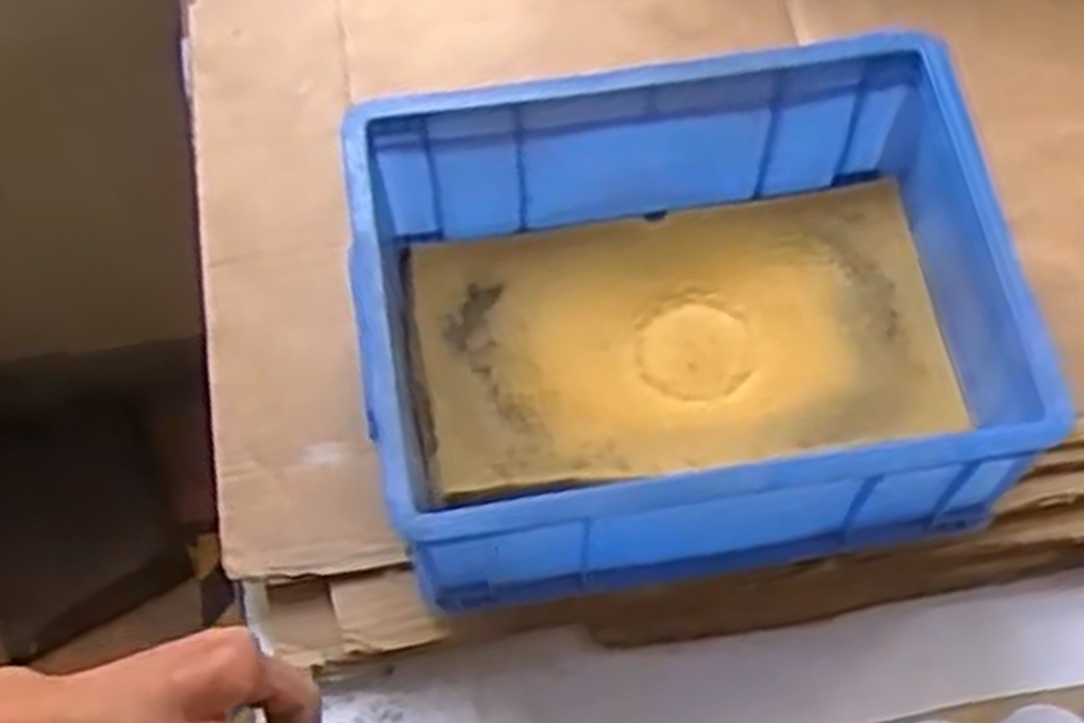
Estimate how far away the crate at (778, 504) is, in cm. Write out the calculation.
Endpoints: (359, 367), (1028, 279)
Physical span ≈ 37.9 cm
Span in the image = √((1028 - 359)² + (367 - 279)²) = 675 px
Focal length ≈ 1300 px
Depth = focal length × physical span / span in the image = 1300 × 37.9 / 675 = 73.0 cm
